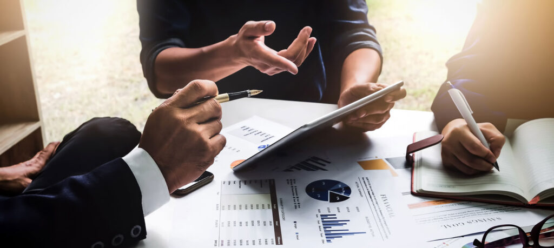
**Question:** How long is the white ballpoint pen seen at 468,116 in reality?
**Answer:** 14 centimetres.

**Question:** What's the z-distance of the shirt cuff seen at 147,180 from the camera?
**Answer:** 66 centimetres.

